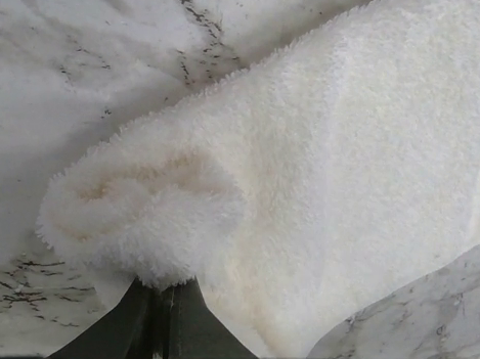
Centering the tool tip on the white towel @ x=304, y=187 calls for a sideways translation of 5.0 cm to the right.
To be level with the white towel, the gripper must still advance 2.9 cm.
